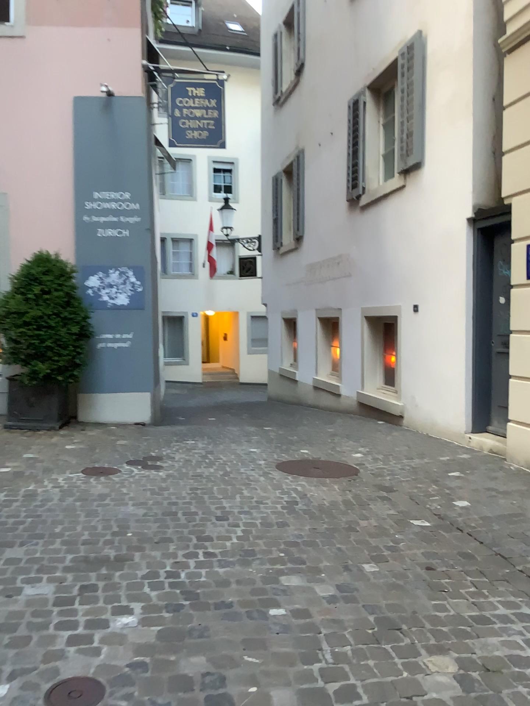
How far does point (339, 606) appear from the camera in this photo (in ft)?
8.13

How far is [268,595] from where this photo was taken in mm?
2549

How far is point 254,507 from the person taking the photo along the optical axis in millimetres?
3750

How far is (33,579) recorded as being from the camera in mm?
2602

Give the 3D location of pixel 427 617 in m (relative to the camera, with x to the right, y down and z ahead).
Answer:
(0.68, 1.13, 2.42)

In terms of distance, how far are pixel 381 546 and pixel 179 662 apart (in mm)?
1450

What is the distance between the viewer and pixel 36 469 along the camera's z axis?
4.51m

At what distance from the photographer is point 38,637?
2.14m

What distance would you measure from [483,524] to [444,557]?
0.63m

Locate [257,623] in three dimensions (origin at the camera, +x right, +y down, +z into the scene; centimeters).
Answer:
(-3, 110, 231)

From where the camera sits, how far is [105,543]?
3018 mm

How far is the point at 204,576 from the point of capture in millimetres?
2699

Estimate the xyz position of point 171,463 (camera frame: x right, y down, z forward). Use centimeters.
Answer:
(-78, 99, 491)

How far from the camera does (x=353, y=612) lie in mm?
2436
